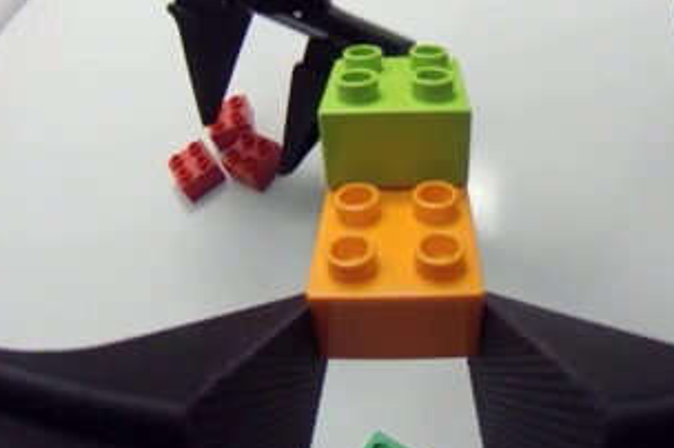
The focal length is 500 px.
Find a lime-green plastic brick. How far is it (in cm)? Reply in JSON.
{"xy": [395, 112], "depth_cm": 10.1}
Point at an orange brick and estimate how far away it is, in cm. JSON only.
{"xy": [395, 273], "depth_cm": 9.1}
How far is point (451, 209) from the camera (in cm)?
10.0
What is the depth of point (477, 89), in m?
0.365
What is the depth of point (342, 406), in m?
0.249
